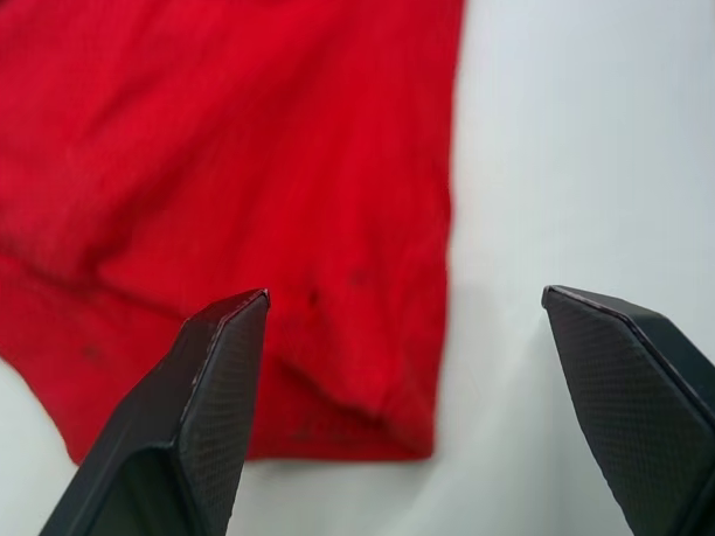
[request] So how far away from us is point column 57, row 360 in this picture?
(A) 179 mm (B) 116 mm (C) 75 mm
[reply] (B)
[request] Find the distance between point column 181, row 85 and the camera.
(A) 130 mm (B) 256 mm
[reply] (A)
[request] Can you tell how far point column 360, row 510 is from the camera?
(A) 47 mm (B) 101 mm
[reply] (B)
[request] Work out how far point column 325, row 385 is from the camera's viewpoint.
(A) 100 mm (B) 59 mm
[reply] (A)
